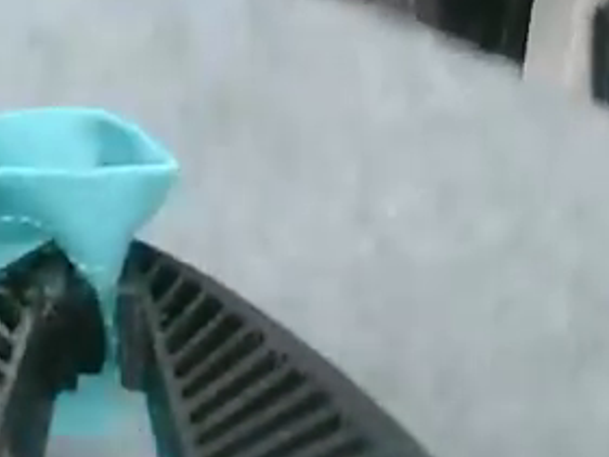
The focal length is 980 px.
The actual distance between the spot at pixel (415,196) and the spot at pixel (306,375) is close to 23 centimeters.
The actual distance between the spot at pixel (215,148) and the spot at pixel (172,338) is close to 21 centimeters.
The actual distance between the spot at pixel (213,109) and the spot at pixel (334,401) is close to 23 centimeters.
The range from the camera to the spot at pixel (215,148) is 31 centimeters.
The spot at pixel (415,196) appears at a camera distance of 33 centimeters.
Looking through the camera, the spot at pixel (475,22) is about 145 centimeters away.
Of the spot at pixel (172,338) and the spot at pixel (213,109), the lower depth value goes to the spot at pixel (172,338).
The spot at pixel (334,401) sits 10 centimeters from the camera.
